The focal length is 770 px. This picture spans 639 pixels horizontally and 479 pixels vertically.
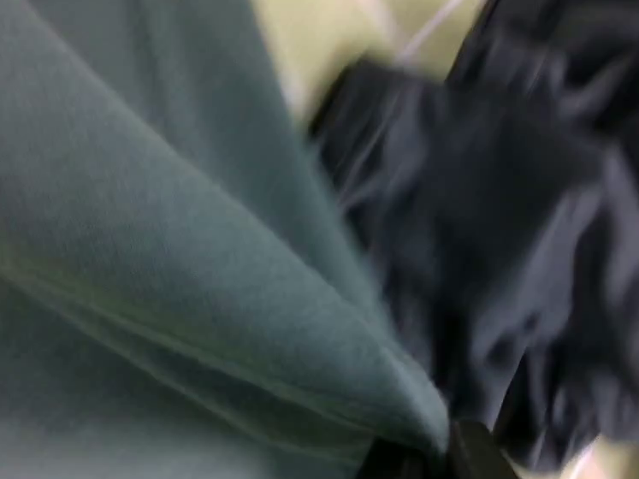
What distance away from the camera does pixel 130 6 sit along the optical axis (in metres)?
0.198

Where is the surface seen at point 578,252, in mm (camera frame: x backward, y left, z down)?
(-217, -74, 4)

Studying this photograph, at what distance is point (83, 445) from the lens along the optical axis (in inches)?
7.04

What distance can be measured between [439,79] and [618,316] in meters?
0.099

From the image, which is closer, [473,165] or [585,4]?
[473,165]

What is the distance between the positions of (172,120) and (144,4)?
28mm

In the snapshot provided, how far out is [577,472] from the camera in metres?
0.271

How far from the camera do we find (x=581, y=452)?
0.253m

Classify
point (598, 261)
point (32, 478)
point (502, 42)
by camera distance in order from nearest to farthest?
1. point (32, 478)
2. point (598, 261)
3. point (502, 42)

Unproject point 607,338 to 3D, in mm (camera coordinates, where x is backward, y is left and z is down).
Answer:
(-229, -88, 30)

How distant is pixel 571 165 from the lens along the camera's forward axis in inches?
8.78

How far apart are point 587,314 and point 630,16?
110mm

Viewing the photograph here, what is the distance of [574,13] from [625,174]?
7.5cm

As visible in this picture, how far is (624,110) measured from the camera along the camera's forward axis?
0.805ft

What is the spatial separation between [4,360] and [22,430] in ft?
0.051

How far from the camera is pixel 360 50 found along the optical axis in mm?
252

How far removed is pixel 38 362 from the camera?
176 mm

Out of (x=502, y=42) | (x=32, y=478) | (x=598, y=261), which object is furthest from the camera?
(x=502, y=42)

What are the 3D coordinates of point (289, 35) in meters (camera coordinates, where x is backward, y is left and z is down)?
(-0.241, 0.009, -0.062)

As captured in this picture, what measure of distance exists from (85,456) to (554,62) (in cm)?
18.3

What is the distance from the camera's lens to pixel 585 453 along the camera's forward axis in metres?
0.272

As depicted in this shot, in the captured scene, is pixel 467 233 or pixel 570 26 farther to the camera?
pixel 570 26

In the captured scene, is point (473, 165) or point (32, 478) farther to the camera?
point (473, 165)
